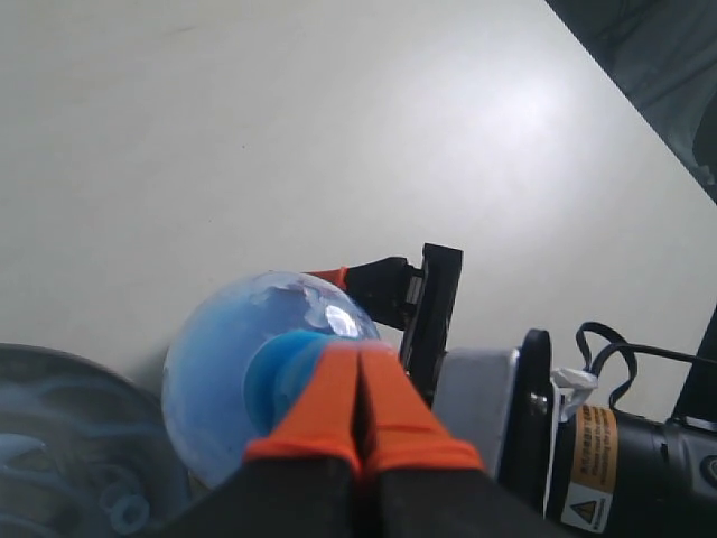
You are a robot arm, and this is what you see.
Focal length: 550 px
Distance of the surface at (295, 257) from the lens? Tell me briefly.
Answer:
About 397 mm from the camera.
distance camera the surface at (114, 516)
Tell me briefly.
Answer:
Approximately 299 mm.
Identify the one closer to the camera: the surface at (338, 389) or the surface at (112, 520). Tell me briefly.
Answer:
Going with the surface at (338, 389).
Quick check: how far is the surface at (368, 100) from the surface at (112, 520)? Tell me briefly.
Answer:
I get 352 mm.
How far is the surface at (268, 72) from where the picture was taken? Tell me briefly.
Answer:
Close to 438 mm.
